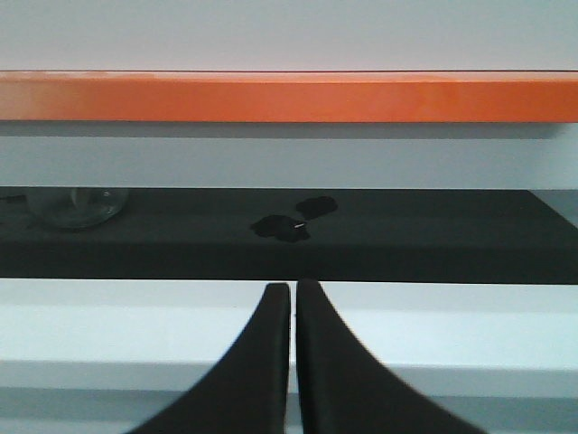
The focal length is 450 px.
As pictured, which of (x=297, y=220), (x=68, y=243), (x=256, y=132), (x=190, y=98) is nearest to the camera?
(x=190, y=98)

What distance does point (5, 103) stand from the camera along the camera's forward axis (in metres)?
0.21

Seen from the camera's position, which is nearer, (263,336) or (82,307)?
(263,336)

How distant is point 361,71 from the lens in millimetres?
229

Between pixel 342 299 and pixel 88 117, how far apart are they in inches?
6.59

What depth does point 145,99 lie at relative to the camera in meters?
0.21

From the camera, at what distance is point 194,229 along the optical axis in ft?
1.27

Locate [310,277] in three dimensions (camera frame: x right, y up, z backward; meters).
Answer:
(0.016, -0.055, -0.325)

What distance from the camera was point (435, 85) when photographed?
0.21 m

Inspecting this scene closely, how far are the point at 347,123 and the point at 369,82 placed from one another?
1.12 inches

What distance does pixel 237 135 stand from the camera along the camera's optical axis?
0.23 m

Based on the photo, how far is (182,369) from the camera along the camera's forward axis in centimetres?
22.1

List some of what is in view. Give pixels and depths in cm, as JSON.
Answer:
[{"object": "white ledge", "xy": [136, 326], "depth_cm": 23.8}]

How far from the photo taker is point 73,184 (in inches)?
10.10

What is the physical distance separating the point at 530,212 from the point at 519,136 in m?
0.22

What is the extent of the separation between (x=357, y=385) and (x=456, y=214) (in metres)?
0.38

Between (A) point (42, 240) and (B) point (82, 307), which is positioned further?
(A) point (42, 240)

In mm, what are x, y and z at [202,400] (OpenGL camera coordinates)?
(-13, -30, -67)
